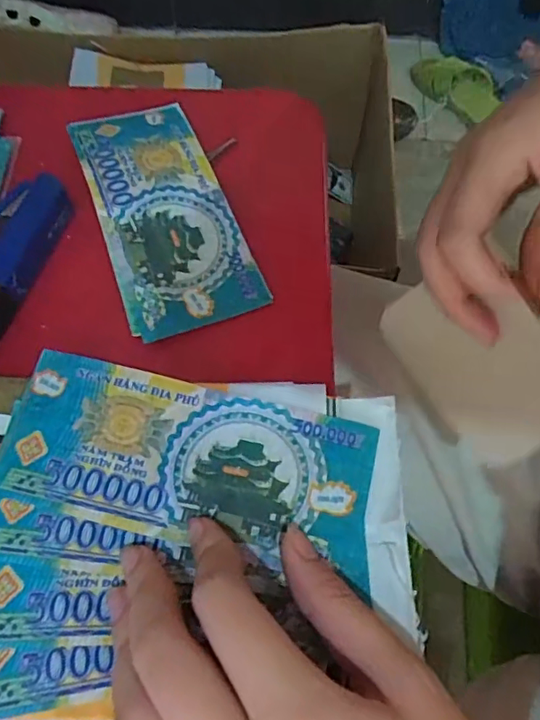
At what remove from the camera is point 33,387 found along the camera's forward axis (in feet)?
0.752

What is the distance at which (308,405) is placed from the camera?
0.231 m

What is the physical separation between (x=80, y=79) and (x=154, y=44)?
11.0 centimetres

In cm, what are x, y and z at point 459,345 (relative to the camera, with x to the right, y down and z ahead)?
(9.1, -0.7, 26.7)

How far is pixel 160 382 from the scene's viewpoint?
23.1 cm

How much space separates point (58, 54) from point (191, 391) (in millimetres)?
689

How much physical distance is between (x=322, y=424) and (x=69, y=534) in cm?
10.5

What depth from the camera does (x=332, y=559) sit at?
0.204 m

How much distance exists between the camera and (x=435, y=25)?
3.630 ft

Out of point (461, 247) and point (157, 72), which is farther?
point (157, 72)

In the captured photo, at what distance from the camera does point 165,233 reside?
275 millimetres

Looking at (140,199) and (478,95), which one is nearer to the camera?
(140,199)

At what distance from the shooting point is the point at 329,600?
17.9 cm

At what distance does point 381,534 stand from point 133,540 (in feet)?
0.306

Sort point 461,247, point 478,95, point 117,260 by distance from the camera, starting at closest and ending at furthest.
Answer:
point 461,247, point 117,260, point 478,95

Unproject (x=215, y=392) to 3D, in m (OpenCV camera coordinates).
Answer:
(-0.023, 0.013, 0.232)

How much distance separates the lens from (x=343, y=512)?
0.689 feet

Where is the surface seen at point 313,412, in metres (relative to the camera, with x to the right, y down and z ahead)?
(0.018, 0.021, 0.227)

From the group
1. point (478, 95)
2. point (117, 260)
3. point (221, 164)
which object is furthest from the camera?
point (478, 95)

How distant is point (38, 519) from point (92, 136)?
0.199m

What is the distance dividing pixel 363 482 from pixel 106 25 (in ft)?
3.726

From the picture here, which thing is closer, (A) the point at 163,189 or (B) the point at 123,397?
(B) the point at 123,397

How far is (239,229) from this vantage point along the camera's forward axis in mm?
278
